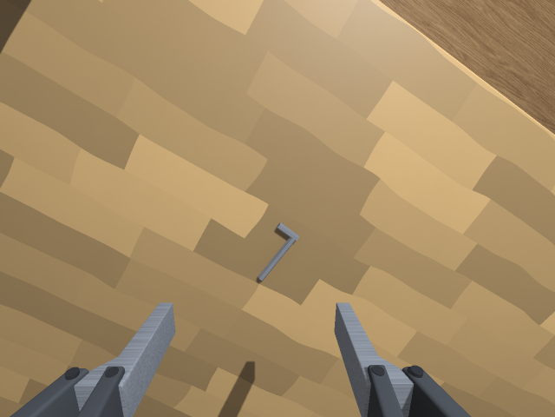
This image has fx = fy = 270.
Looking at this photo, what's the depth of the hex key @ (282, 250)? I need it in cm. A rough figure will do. The estimated depth of the hex key @ (282, 250) from the camera is 25 centimetres.
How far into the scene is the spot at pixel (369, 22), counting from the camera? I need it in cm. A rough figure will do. The spot at pixel (369, 22) has a depth from the camera of 21 centimetres.
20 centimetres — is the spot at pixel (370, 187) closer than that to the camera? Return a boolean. false
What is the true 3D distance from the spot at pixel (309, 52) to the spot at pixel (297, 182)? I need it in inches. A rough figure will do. Going straight from the spot at pixel (309, 52) to the spot at pixel (297, 182) covers 4 inches.
